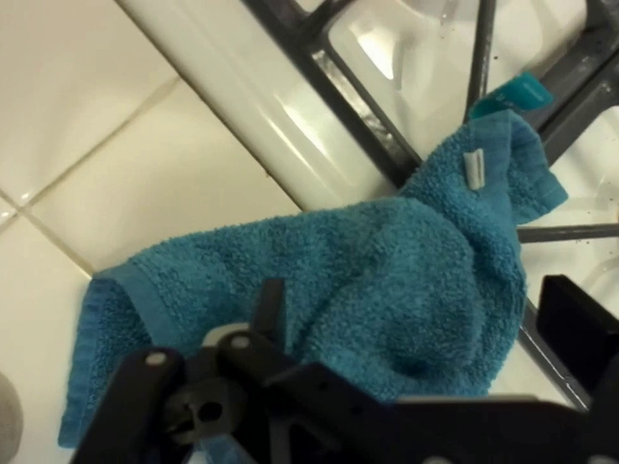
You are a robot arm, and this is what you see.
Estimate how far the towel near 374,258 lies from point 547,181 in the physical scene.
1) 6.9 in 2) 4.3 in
2
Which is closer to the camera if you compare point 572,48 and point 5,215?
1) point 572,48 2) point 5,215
2
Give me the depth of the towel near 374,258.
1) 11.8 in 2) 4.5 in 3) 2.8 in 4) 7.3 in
4
